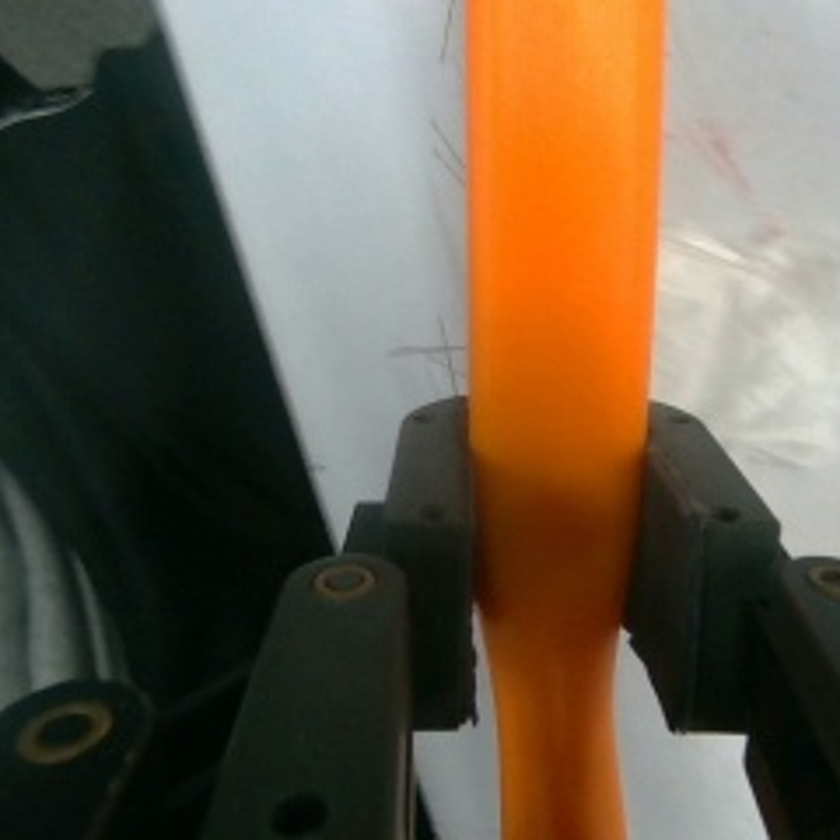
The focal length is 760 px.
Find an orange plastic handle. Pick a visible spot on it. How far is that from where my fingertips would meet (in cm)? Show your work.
Where the fingertips would meet: at (538, 463), depth: about 11.2 cm
Orange plastic handle: at (565, 54), depth: about 7.7 cm
Ahead = object depth - fingertip depth = 7.7 - 11.2 = -3.5 cm
Right of the fingertips: about 0.0 cm
Down from the fingertips: about -4.4 cm
Distance = sqrt(ahead^2 + right^2 + down^2) = sqrt((-3.5)^2 + 0.0^2 + (-4.4)^2) = 5.6 cm
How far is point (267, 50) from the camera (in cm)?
17.7
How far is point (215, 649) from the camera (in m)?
0.27
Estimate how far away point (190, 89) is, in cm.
18.3
